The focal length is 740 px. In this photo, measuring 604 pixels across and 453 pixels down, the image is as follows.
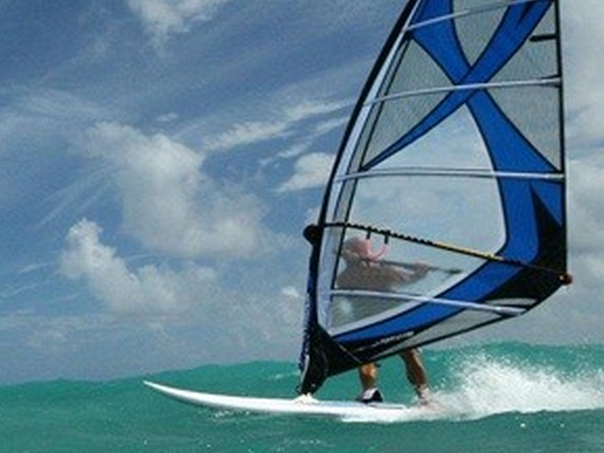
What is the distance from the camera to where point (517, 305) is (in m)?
9.06

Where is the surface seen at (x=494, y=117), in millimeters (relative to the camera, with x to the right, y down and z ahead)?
(2228, -1310, 8775)

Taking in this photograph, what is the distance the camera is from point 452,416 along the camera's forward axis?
11215 mm

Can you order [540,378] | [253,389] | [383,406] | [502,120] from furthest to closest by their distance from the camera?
[253,389]
[540,378]
[383,406]
[502,120]

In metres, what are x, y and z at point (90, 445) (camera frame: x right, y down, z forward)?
(-2.91, 2.93, 10.41)

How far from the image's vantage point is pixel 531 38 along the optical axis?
8.47 meters

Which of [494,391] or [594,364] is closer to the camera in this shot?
[494,391]

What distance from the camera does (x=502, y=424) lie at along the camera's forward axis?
1005 centimetres

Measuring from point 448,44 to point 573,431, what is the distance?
464 cm

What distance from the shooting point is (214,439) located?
32.9 ft

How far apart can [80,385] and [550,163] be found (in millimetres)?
28027

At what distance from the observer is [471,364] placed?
97.7ft

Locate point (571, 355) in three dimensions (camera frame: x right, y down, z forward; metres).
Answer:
(11.91, 5.51, 35.61)

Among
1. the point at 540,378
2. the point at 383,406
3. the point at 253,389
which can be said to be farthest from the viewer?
the point at 253,389

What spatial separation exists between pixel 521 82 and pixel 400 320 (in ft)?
10.5

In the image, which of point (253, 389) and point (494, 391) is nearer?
point (494, 391)

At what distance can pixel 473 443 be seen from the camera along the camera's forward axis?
8545 mm

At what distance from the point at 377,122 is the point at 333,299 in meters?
2.31

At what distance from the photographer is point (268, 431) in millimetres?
10411

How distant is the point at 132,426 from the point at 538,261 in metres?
7.30

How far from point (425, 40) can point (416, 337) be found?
3.67 m

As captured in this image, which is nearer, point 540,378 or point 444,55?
point 444,55

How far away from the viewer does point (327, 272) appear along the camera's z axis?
9.38 meters
